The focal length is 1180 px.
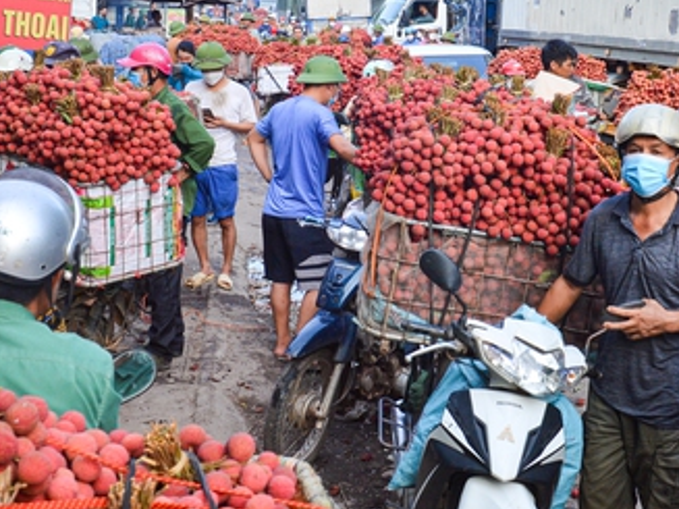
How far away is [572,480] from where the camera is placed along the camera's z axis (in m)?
4.07

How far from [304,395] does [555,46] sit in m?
6.31

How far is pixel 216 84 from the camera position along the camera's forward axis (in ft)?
32.6

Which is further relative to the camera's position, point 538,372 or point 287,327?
point 287,327

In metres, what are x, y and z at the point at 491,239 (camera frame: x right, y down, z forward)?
(0.62, -0.06, 4.83)

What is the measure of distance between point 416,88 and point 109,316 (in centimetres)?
252

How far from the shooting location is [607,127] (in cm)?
1018

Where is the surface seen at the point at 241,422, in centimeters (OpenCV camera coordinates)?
(-55, 96, 682)

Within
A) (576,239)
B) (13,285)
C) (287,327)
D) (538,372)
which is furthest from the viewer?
(287,327)

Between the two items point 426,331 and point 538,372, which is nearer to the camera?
point 538,372

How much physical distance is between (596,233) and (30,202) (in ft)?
7.18

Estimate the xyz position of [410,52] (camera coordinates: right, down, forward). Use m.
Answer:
(0.91, -2.59, 15.10)

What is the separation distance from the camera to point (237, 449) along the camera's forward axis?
2615 mm

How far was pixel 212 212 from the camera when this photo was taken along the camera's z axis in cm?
984

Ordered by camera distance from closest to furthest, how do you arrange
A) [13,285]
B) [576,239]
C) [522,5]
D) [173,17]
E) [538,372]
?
1. [13,285]
2. [538,372]
3. [576,239]
4. [522,5]
5. [173,17]

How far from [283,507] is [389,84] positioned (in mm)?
5857

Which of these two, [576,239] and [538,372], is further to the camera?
[576,239]

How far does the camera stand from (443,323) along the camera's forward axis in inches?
188

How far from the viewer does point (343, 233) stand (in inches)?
229

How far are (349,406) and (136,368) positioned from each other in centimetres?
110

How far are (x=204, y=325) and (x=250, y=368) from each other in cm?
115

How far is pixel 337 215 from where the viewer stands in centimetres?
1026

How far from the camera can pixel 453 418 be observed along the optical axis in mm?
3968
